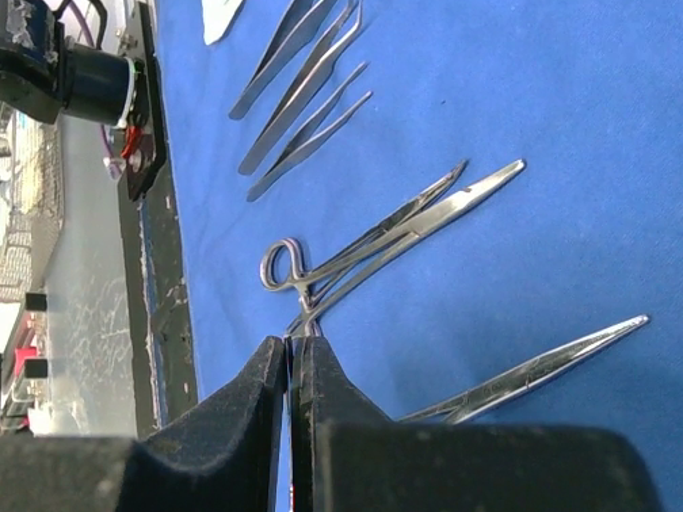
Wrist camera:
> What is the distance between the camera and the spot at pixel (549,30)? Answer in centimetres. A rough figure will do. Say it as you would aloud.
sixteen centimetres
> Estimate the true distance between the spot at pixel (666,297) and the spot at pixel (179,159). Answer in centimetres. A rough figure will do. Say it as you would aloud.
thirty-two centimetres
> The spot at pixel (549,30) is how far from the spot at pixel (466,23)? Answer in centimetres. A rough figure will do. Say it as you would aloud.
three centimetres
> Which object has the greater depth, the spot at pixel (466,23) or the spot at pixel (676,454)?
the spot at pixel (466,23)
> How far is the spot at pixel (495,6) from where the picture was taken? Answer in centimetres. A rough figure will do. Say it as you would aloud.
eighteen centimetres
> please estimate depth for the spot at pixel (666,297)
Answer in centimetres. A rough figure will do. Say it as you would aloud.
thirteen centimetres
